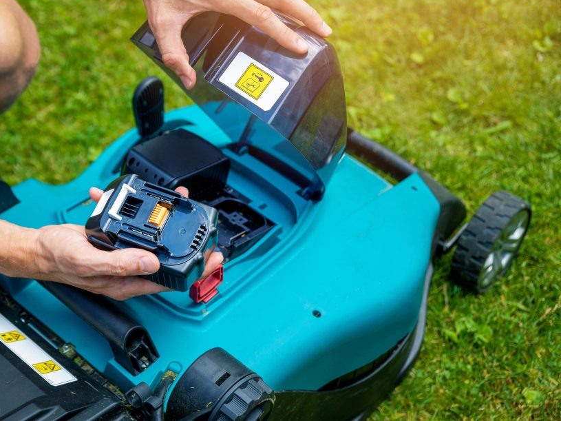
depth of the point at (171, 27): 109.7cm
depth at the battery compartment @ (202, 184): 114.2cm
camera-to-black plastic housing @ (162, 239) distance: 99.2cm
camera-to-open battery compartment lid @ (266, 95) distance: 105.2cm
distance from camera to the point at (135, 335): 103.0cm
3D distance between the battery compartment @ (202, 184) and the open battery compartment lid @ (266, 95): 14.0cm
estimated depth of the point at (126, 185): 102.3cm
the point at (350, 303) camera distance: 111.0cm
